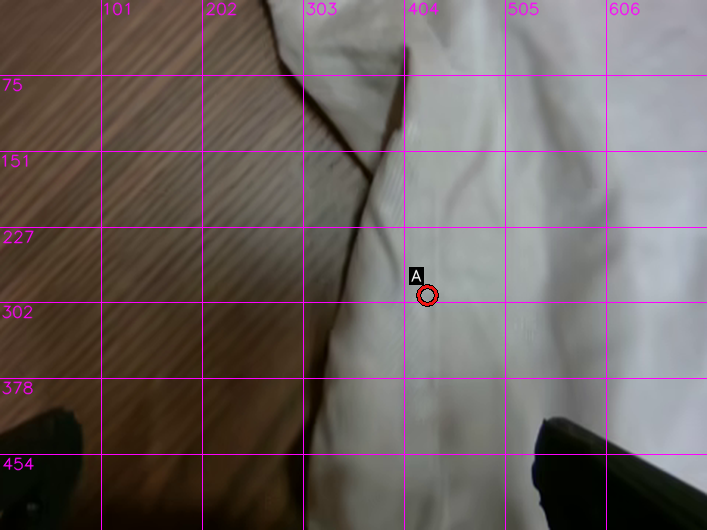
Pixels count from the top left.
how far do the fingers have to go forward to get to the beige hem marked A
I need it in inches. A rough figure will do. 3
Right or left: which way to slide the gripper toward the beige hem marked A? right
